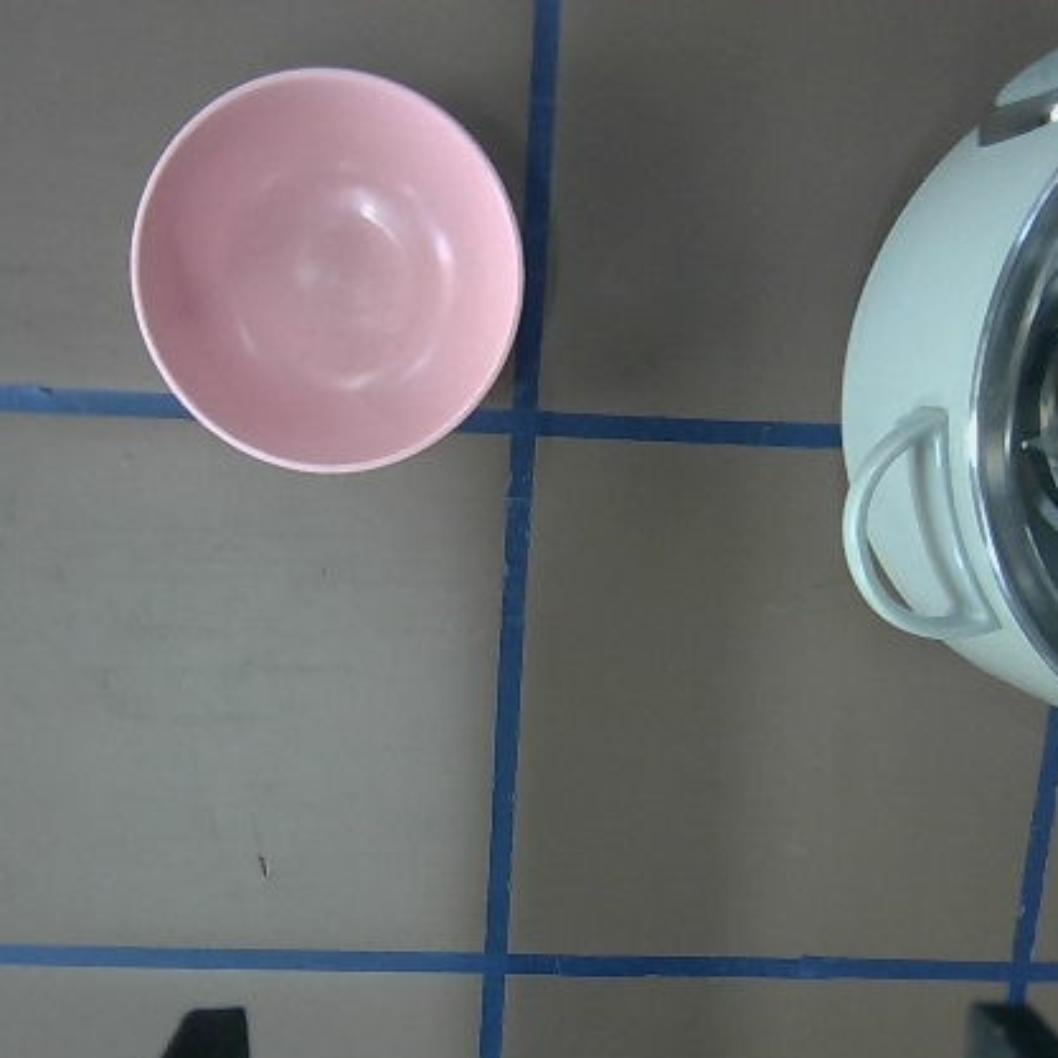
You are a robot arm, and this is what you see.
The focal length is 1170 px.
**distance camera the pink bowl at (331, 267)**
That's 17.6 in.

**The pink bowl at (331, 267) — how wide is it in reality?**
Close to 5.2 in.

